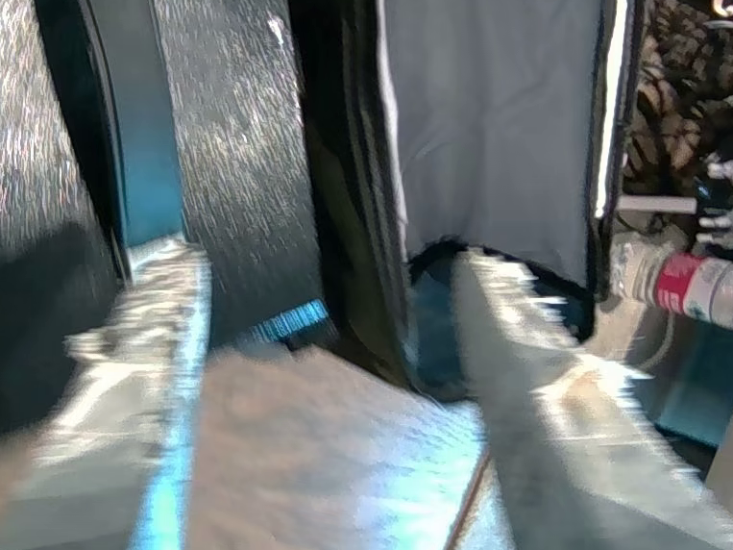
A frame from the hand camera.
camera distance: pixel (x=388, y=226) less than pixel (x=115, y=27)? Yes or no?
no

distance from camera to pixel (x=406, y=34), in cm?
It's about 48.6 cm away.

Please identify which of pixel (x=208, y=393) and pixel (x=281, y=511) is nearest the camera.
Pixel (x=208, y=393) is in front.

Between pixel (x=115, y=27) and pixel (x=406, y=34), what's the distance, in cm?
Close to 31.9 cm.

Estimate, in the real 3D scene, the distance from pixel (x=321, y=250) to pixel (x=327, y=201). Use cm.
Somewhere around 3.4 cm.

Estimate how far from the lens pixel (x=321, y=250) is. Use cm.
It's about 35.2 cm away.

Q: distance between pixel (x=208, y=393) and pixel (x=281, y=511), in cm?
I get 14.4 cm.

